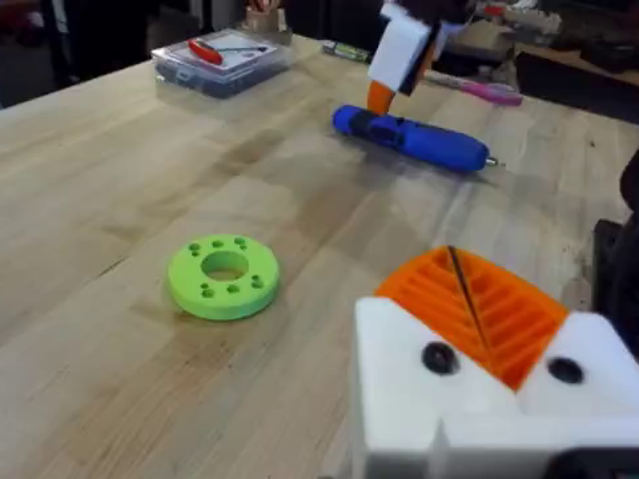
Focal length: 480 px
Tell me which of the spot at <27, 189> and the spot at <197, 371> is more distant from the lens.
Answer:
the spot at <27, 189>
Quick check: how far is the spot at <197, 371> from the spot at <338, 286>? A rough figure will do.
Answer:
14 cm
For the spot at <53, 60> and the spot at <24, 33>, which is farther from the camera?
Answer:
the spot at <24, 33>
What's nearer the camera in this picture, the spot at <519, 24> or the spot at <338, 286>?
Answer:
the spot at <338, 286>
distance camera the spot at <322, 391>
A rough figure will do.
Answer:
33 cm
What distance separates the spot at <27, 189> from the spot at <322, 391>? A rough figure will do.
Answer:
36 cm
